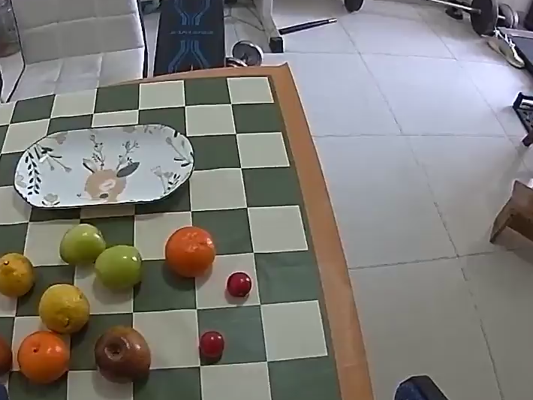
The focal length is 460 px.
Input: Which of the yellow lemon-like fruit at (64,311) or the plate at (106,165) would a compact lightbox more easily hold for photographing?
Output: The yellow lemon-like fruit
Input: The plate at (106,165) should sit in the middle of the final image. Adding canvas is not allowed, only trimming: which side, right or left?
Output: Right
Input: If you stood where the camera is, facing the same way, which way, left or right, would you turn your head to look straight at the brown apple at (122,351)?
Output: Left
